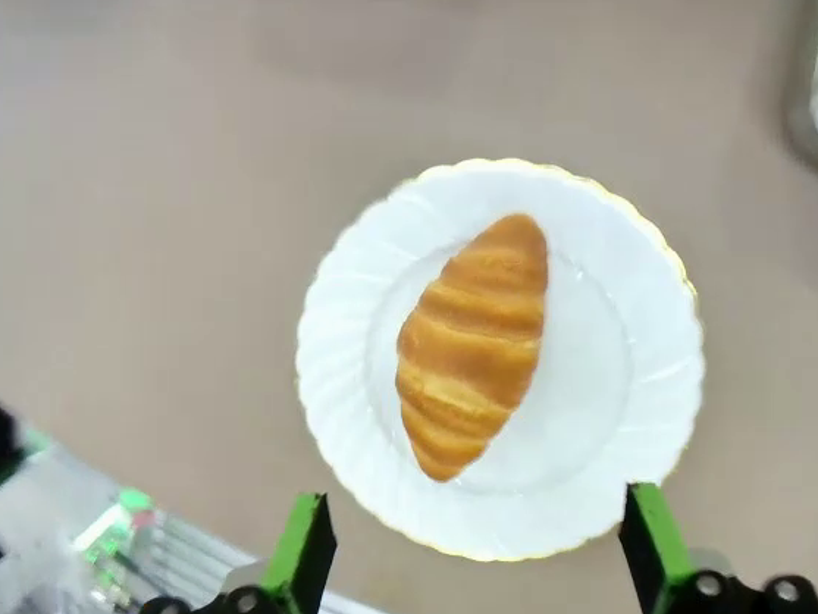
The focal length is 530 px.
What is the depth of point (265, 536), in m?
0.347
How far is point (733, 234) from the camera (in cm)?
25.8
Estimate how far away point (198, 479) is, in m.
0.343
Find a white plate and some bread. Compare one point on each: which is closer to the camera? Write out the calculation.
White plate: at (604, 417), depth ≈ 28.1 cm
Bread: at (470, 334), depth ≈ 25.5 cm
Compare the depths: 25.5 < 28.1
Answer: bread
